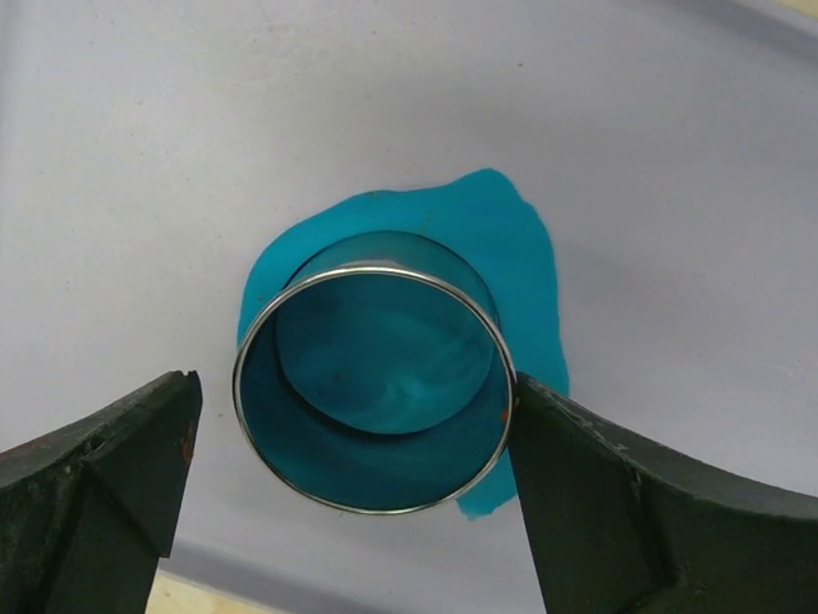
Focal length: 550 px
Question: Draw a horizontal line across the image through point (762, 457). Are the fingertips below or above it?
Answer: above

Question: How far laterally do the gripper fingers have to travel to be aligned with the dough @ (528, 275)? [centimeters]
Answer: right: 5.2

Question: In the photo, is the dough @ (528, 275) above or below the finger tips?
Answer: above

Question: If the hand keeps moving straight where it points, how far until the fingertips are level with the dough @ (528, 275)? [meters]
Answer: 0.030

